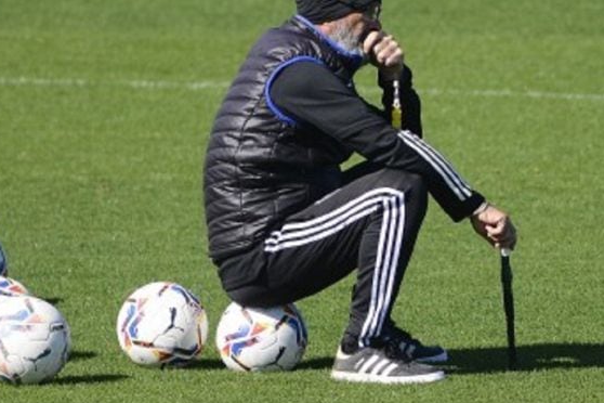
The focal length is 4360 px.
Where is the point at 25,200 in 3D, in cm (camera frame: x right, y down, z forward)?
(-165, 0, 2605)

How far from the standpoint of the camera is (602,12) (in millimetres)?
35024

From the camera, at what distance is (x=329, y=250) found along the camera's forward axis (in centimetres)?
1876

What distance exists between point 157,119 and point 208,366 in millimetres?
10595

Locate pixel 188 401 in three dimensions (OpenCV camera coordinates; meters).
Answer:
(-0.47, 0.83, 18.19)

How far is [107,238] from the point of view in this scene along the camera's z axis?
24.4 metres

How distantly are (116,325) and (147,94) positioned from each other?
10.5 metres

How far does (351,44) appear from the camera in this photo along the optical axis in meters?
18.9

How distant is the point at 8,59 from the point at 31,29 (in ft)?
5.52

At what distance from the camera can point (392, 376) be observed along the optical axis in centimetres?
1850

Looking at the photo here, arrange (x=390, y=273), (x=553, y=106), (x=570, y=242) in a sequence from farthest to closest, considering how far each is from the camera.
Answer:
(x=553, y=106) > (x=570, y=242) > (x=390, y=273)

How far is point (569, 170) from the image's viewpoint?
89.2 feet

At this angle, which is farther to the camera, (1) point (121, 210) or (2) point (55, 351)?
(1) point (121, 210)

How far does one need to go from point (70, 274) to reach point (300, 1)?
14.5ft

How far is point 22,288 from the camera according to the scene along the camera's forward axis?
2010cm

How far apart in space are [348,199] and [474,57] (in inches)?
569

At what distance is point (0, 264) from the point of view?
21.8 meters

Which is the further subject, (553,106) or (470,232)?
(553,106)

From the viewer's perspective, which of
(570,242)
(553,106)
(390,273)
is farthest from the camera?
(553,106)

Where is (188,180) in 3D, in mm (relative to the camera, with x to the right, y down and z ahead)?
(-706, -132, 27209)

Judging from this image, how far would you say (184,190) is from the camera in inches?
1053

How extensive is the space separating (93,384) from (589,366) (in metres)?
2.18

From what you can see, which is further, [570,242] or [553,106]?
[553,106]
